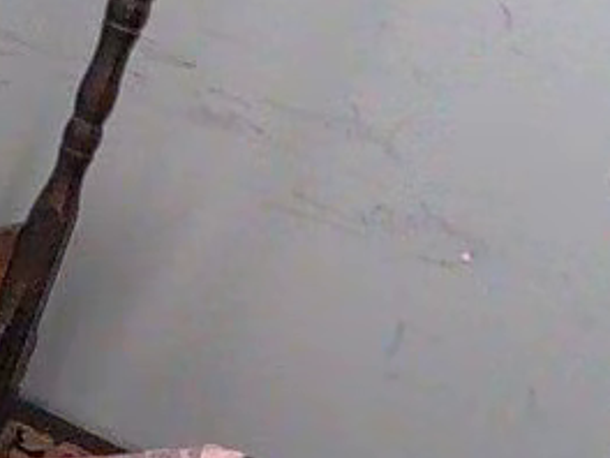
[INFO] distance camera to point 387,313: 412 mm.
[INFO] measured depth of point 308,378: 423 mm.
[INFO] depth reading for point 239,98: 398 mm.
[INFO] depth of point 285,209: 407 mm.
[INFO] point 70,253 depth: 424 mm.
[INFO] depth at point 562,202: 392 mm.
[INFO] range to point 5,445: 376 mm.
